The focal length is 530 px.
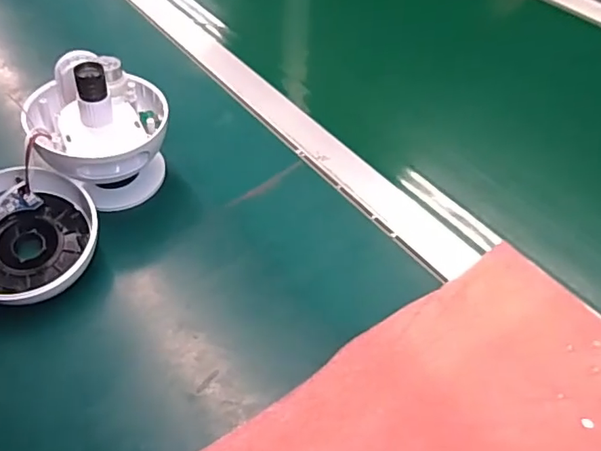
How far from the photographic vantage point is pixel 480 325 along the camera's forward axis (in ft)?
1.291

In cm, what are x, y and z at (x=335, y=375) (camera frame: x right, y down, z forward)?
(2.4, 10.4, 36.3)

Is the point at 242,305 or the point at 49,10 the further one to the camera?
the point at 49,10

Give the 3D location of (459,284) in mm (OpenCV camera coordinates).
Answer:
(121, 46, 419)

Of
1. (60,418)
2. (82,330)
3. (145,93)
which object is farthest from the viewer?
(145,93)

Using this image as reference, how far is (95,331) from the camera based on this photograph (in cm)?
38.4

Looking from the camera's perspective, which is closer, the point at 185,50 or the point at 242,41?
the point at 185,50

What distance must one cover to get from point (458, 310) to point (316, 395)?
0.128 metres

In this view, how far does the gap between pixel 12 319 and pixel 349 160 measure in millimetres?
330

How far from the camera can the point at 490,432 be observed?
0.343m

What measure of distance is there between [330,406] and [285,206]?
200mm

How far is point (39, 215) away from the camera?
16.97 inches

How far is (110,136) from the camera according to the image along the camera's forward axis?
0.435 meters

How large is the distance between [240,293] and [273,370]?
0.071 m

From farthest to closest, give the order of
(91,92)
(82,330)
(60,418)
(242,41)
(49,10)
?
(242,41)
(49,10)
(91,92)
(82,330)
(60,418)

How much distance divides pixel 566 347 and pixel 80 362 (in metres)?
0.345

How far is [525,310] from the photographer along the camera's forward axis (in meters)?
0.405

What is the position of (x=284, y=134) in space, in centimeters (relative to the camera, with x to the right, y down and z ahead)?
(-1.8, -9.2, 54.4)

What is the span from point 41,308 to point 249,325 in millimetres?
162

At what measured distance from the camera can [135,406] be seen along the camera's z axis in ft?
1.138

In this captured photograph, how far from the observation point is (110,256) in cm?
42.9

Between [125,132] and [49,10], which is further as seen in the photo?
[49,10]

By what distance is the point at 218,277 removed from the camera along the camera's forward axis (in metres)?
0.436
